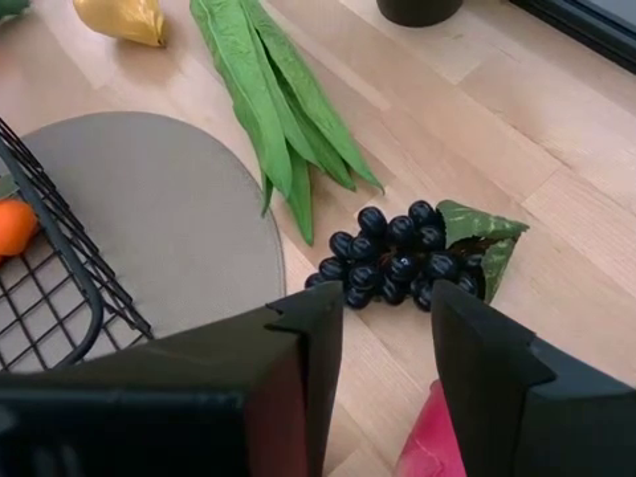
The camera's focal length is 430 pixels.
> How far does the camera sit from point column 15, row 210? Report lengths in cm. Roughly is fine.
35 centimeters or so.
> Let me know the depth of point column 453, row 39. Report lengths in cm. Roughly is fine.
Its depth is about 38 centimeters.
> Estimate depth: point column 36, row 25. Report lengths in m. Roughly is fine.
That's 0.49 meters.
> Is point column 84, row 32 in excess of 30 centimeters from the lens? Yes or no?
yes
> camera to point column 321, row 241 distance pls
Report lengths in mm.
That's 335 millimeters.
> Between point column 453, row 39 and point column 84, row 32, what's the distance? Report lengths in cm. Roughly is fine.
Looks like 40 centimeters.
